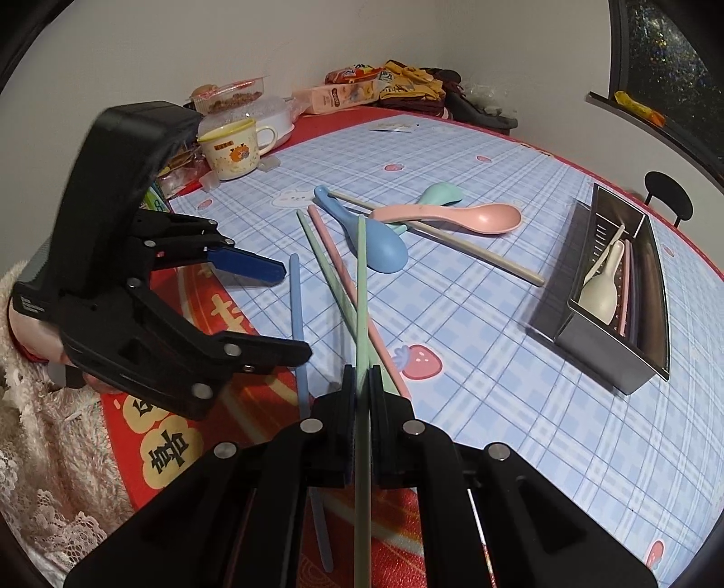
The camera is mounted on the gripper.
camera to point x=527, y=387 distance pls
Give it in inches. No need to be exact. 6 inches.
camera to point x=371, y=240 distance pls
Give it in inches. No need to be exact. 9 inches.
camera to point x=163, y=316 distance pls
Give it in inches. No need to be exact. 4 inches.
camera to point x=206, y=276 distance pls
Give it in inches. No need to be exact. 9 inches.
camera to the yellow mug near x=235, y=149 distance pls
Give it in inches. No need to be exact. 14 inches.
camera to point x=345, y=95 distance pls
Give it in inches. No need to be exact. 27 inches.
